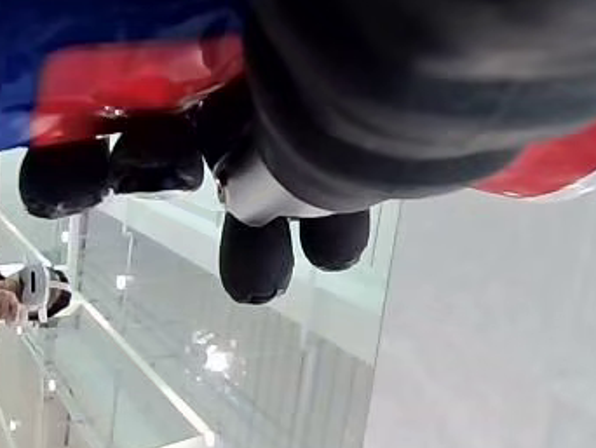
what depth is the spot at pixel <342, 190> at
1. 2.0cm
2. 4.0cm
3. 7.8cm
3
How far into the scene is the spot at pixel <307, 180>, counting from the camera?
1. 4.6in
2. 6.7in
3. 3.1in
3
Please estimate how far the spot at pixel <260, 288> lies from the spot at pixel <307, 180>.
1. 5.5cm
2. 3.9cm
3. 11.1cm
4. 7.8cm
1
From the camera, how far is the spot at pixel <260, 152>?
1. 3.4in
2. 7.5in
1
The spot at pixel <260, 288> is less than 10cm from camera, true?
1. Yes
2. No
2
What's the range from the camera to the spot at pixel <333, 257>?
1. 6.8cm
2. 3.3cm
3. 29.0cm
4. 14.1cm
4
